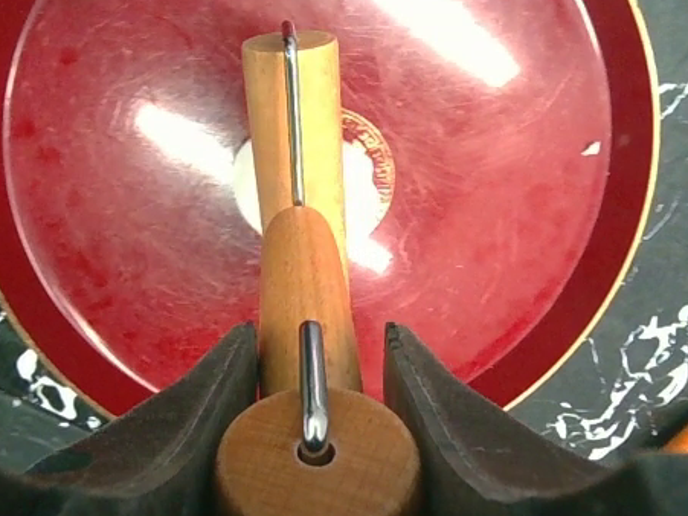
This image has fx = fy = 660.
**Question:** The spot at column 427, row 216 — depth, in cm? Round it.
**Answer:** Approximately 32 cm.

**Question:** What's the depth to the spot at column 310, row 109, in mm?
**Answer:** Approximately 197 mm.

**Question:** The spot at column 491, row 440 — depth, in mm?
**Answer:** Approximately 81 mm.

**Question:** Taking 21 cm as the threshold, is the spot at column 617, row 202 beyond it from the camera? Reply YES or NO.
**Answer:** YES.

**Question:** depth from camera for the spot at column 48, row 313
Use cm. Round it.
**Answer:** Approximately 31 cm.

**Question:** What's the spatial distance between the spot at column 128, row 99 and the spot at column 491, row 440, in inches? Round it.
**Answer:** Approximately 10 in.

